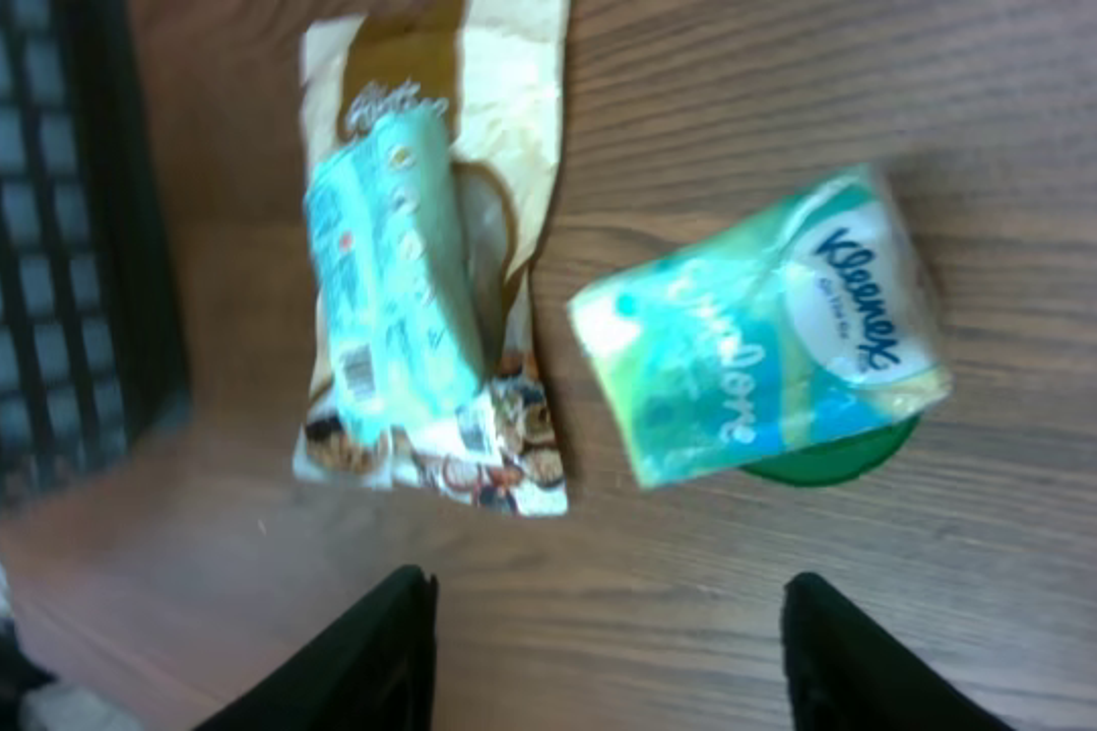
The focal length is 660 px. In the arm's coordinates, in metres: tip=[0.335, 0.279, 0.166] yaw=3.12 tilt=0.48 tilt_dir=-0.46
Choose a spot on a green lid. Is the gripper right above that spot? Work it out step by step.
Green lid: at (823, 466)
Spot straight below the gripper: (739, 463)
Offset right in the picture ~ 0.014 m
Offset up in the picture ~ -0.008 m
Picture right, in the arm's axes = (cos(yaw), sin(yaw)) = (cos(3.12), sin(3.12)) = (-1.000, 0.022)
Picture up, in the arm's axes = (-sin(yaw), cos(yaw)) = (-0.022, -1.000)
Move = offset right * picture right + offset up * picture up = 0.014 * (-1.000, 0.022) + (-0.008) * (-0.022, -1.000) = (-0.014, 0.008) m
Target = tip + move = (0.335, 0.279) + (-0.014, 0.008) = (0.321, 0.287) m
Distance to move = sqrt((-0.014)**2 + 0.008**2) = 0.016 m
Lined up (within 0.02 m)? 0.016 < 0.02, so yes
